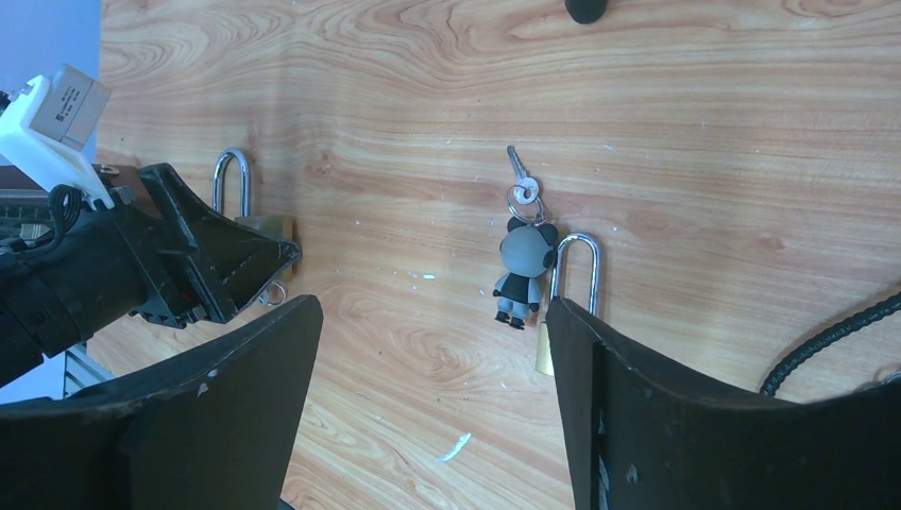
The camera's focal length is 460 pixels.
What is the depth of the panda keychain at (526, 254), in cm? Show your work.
Actual size ≈ 7.9 cm
Endpoints: (519, 328), (534, 180)
Size in the image = √((534 − 519)² + (328 − 180)²) = 149 px
Distance from the camera = focal length × actual size ÷ size in the image = 460 × 7.9 ÷ 149 = 24.4 cm
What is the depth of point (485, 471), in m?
0.267
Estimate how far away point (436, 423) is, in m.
0.285
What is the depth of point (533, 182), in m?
0.244
